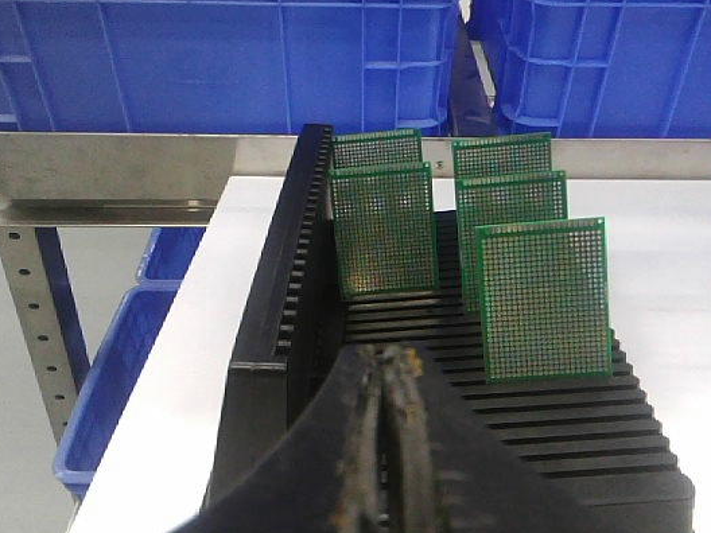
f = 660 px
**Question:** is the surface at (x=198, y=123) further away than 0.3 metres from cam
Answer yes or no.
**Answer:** Yes

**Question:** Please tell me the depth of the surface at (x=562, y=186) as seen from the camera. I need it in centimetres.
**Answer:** 35.2 centimetres

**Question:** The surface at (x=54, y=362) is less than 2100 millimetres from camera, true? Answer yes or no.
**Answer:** Yes

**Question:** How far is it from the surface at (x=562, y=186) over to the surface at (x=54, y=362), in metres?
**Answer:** 0.742 metres

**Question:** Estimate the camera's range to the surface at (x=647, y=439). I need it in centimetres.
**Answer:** 27.9 centimetres

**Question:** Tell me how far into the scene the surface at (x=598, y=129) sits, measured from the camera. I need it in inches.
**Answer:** 22.5 inches

